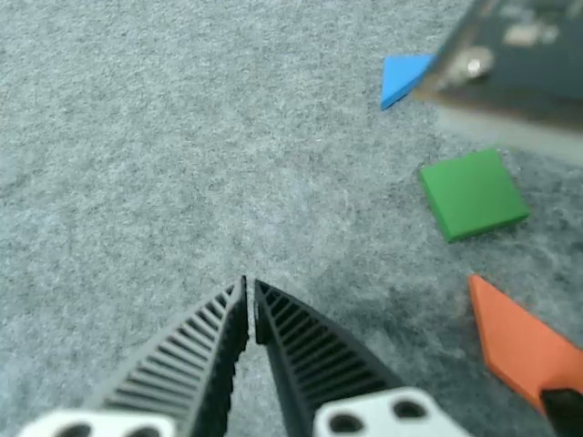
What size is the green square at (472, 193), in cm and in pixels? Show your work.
Real span ≈ 3.6 cm
Edges: (432, 208), (511, 180)
Span in pixels = √((511 − 432)² + (208 − 180)²) = 84 px
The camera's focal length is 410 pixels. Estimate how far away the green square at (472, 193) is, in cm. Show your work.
Distance from the camera = focal length × real span / span in pixels = 410 × 3.6 / 84 = 17.6 cm
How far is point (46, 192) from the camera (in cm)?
24.5
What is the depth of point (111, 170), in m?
0.244
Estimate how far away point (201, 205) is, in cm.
21.9
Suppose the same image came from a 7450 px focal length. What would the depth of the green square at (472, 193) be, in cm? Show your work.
Distance from the camera = focal length × real span / span in pixels = 7450 × 3.6 / 84 = 319.3 cm
